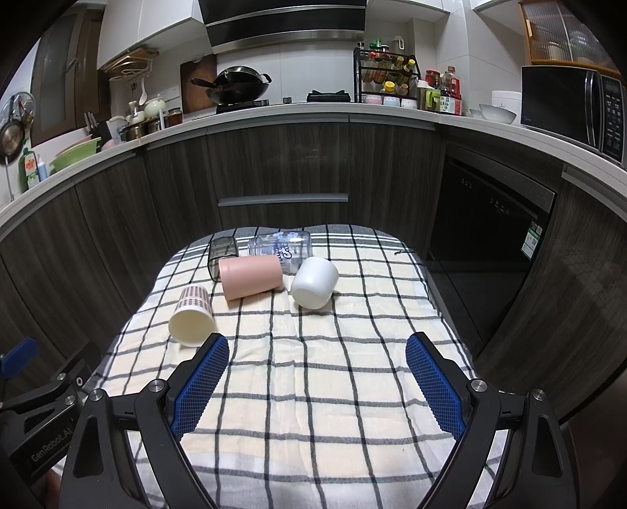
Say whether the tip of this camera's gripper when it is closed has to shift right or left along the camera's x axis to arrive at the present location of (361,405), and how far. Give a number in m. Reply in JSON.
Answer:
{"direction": "right", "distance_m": 0.052}

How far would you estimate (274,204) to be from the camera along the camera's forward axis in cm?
100.8

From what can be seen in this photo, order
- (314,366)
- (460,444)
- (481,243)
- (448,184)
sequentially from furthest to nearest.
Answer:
(448,184)
(481,243)
(314,366)
(460,444)

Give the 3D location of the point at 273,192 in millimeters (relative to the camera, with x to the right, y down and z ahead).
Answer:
(-187, -329, 981)

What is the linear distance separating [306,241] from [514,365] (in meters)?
0.613

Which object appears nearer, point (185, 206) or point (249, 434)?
point (249, 434)

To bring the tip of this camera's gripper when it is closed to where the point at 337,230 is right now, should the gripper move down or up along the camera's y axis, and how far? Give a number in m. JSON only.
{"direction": "up", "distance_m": 0.138}

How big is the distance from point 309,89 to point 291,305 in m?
1.336

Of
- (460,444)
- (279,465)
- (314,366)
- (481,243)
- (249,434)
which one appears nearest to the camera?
(460,444)

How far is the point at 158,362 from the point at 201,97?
1562mm

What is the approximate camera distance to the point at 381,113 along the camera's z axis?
0.738 meters

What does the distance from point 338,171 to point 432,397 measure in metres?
0.951

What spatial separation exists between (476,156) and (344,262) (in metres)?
0.570

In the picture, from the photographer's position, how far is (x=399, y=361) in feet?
0.984

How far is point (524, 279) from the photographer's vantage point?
0.424m

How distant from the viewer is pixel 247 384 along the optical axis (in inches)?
10.91

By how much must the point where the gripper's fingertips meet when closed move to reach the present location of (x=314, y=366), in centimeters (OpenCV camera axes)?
(-0.5, 9.1, 17.3)

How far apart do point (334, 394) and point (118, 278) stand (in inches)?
40.02

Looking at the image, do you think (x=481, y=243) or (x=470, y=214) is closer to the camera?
(x=481, y=243)

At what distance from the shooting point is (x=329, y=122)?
0.794 m

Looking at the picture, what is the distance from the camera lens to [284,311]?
38.8 cm

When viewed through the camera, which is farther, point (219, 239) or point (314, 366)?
point (219, 239)

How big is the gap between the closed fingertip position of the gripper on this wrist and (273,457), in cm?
18.7

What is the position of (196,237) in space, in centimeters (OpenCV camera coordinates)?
(-61.2, -16.7, 111.4)

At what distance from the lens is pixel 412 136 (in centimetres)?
80.1

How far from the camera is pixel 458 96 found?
682 mm

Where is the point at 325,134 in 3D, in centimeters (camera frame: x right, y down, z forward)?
(3.0, -51.9, 82.4)
